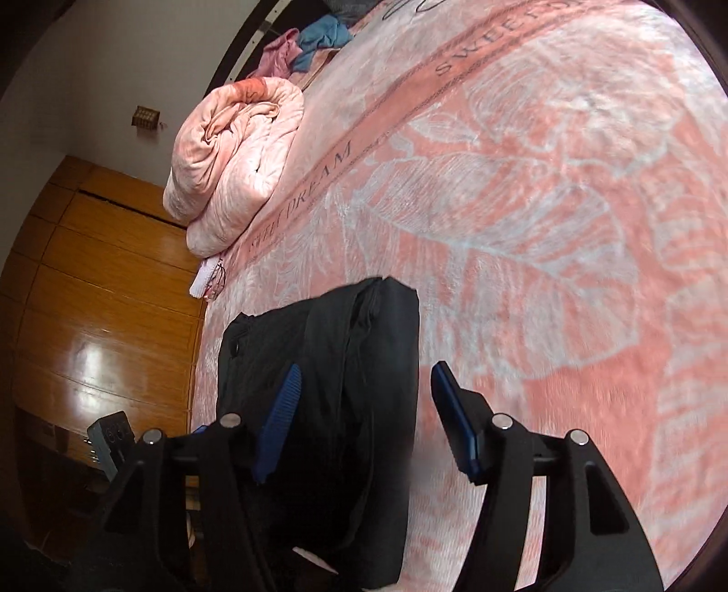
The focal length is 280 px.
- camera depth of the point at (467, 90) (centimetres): 22.3
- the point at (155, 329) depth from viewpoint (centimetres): 177.6
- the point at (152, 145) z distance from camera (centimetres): 164.7
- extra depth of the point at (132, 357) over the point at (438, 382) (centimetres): 146.2
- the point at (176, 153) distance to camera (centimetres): 60.4
